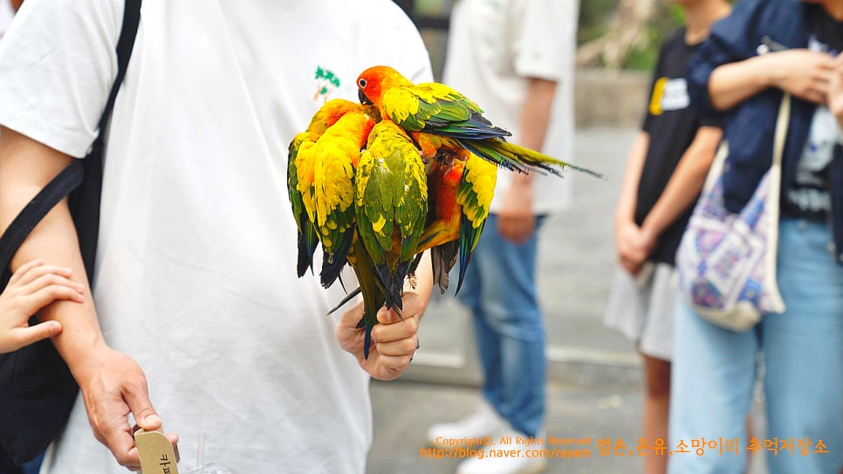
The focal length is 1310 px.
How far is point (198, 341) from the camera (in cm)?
189.1
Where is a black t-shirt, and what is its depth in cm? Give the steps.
Location: (668, 138)
Endpoints: (658, 260), (677, 31)
Size in the image = sqrt((677 - 658)**2 + (260 - 31)**2) = 230 px
Real size ~ 55.7 cm
Distance = focal length * real size / size in the image = 1310 * 55.7 / 230 = 317.2 cm
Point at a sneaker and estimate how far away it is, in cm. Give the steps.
Location: (467, 427)
Endpoints: (428, 440), (503, 418)
Size in the image = sqrt((503 - 428)**2 + (440 - 418)**2) = 78 px
Real size ~ 22.8 cm
Distance = focal length * real size / size in the image = 1310 * 22.8 / 78 = 382.9 cm
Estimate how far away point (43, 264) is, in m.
1.815
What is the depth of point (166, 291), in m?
1.881
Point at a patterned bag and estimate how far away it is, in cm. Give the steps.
Location: (734, 246)
Endpoints: (716, 323), (786, 94)
Size in the image = sqrt((786 - 716)**2 + (323 - 94)**2) = 239 px
Real size ~ 47.7 cm
Distance = focal length * real size / size in the image = 1310 * 47.7 / 239 = 261.5 cm
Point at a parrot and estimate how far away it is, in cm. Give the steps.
Location: (448, 121)
Endpoints: (357, 79), (601, 177)
Size in the image = sqrt((601 - 357)**2 + (177 - 79)**2) = 263 px
Real size ~ 32.9 cm
Distance = focal length * real size / size in the image = 1310 * 32.9 / 263 = 163.9 cm
